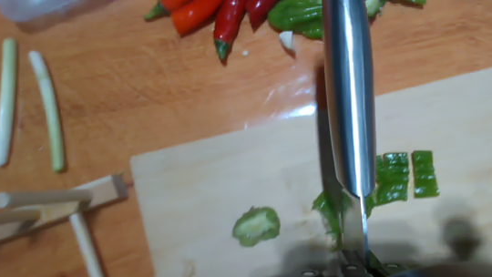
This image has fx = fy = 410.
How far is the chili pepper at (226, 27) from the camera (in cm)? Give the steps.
Physical size ≈ 1.8 cm
Endpoints: (215, 23), (237, 31)
Size in pixels = sqrt((237 - 215)^2 + (31 - 23)^2) = 23 px
Depth = focal length * physical size / size in pixels = 410 * 1.8 / 23 = 32.1 cm
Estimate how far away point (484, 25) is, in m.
0.330
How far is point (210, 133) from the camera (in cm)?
33.3
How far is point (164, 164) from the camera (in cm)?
31.5
